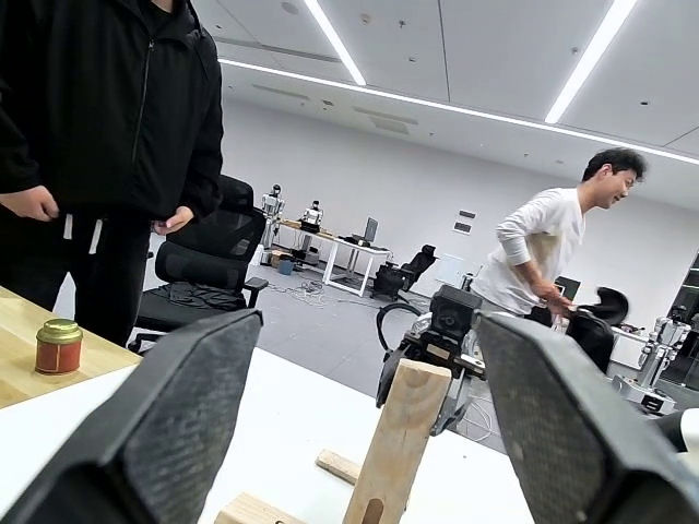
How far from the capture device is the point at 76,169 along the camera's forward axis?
75.5 centimetres

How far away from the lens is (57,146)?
725 millimetres

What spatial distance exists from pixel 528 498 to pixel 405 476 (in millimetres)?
193

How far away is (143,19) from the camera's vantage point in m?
0.746

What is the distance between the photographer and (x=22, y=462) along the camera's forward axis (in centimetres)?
33.0

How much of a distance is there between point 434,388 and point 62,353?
0.567 metres

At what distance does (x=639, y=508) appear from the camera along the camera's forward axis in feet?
0.143

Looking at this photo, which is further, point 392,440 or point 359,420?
point 359,420

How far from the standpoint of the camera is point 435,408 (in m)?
0.228

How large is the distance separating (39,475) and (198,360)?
2.6 centimetres

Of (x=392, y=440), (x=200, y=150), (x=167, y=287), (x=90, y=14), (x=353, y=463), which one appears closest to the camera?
(x=392, y=440)

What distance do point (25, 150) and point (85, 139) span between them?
0.370 ft

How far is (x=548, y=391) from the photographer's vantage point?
0.062 meters

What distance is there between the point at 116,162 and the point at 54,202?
6.30 inches

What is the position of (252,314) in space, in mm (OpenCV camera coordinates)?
(-30, 8, 92)

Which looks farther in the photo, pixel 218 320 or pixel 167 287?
pixel 167 287

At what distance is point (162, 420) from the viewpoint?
0.176ft

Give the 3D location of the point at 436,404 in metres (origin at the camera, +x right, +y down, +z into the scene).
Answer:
(0.053, 0.081, 0.227)

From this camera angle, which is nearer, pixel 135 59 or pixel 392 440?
pixel 392 440

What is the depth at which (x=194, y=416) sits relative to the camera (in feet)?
0.207

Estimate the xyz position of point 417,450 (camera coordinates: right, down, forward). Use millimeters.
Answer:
(42, 116, 236)

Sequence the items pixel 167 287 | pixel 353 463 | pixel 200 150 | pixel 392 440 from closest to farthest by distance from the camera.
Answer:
pixel 392 440 < pixel 353 463 < pixel 200 150 < pixel 167 287

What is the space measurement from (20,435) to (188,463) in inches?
18.63
